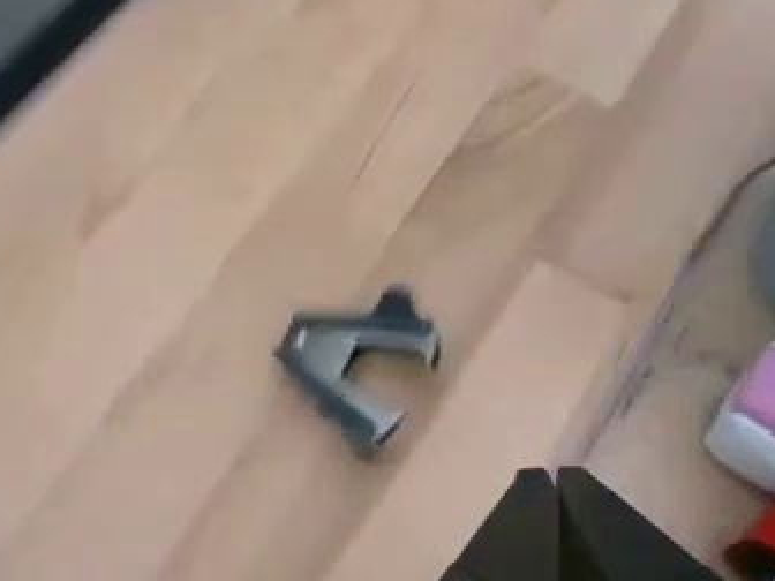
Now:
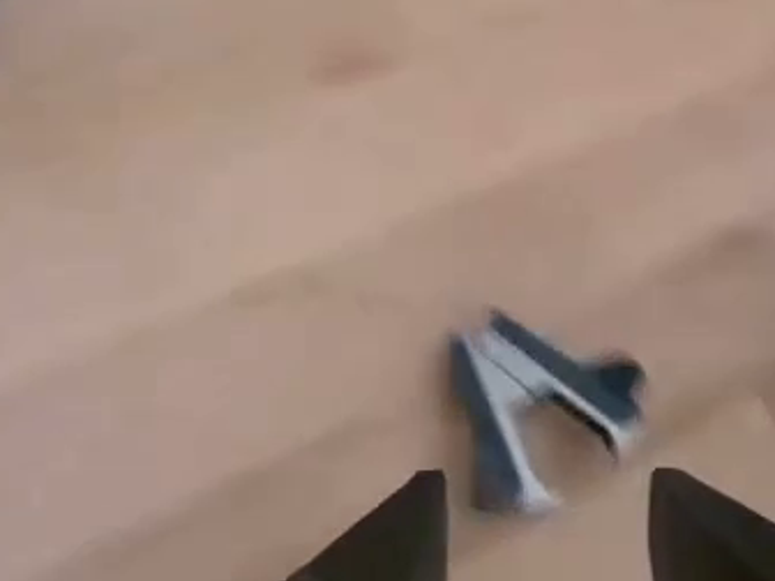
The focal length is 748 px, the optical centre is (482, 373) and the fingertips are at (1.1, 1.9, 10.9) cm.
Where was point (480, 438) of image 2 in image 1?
[330, 408]
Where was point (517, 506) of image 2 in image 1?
[379, 439]
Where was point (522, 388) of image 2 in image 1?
[343, 357]
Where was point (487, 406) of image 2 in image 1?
[324, 386]
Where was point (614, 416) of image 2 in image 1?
[414, 334]
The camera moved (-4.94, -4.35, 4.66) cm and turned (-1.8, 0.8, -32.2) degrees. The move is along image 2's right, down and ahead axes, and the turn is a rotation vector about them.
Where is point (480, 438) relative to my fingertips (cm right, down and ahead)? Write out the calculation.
Same point in image 1: (330, 408)
Lens distortion: small
Corrected for the turn = (330, 408) rotated by (1.8, -0.8, 32.2) degrees = (331, 296)
Disparity in x = 331 - 480 = -149 px
Pixels from centre = 331 - 482 = -151 px
Depth = (focal length · move right - pixels from centre · move ahead) / disparity = (748 · (-4.94) - (-151) · 4.66) / (-149) = (-3695.12 - (-703.66)) / (-149) = -2991.46 / (-149) = 20.1 cm
Right of the camera = (x - centre x) · depth / focal length = (480 - 482) · 20.1 / 748 = -0.1 cm
Down from the camera = (y - centre y) · depth / focal length = (438 - 373) · 20.1 / 748 = 1.7 cm
From the fingertips = (right, down, depth) - fingertips = (-0.1, 1.7, 20.1) - (1.1, 1.9, 10.9) = (-1.2, -0.2, 9.2) cm
Is that point where the fingertips would close? no
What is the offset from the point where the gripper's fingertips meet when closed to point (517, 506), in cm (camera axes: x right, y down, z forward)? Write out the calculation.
Same point in image 1: (379, 439)
Lens distortion: small
Corrected for the turn = (379, 439) rotated by (1.8, -0.8, 32.2) degrees = (356, 349)
Disparity in x = 356 - 517 = -161 px
Pixels from centre = 356 - 482 = -126 px
Depth = (focal length · move right - pixels from centre · move ahead) / disparity = (748 · (-4.94) - (-126) · 4.66) / (-161) = (-3695.12 - (-587.16)) / (-161) = -3107.96 / (-161) = 19.3 cm
Right of the camera = (x - centre x) · depth / focal length = (517 - 482) · 19.3 / 748 = 0.9 cm
Down from the camera = (y - centre y) · depth / focal length = (506 - 373) · 19.3 / 748 = 3.4 cm
From the fingertips = (right, down, depth) - fingertips = (0.9, 3.4, 19.3) - (1.1, 1.9, 10.9) = (-0.2, 1.5, 8.4) cm
Is that point where the fingertips would close? no
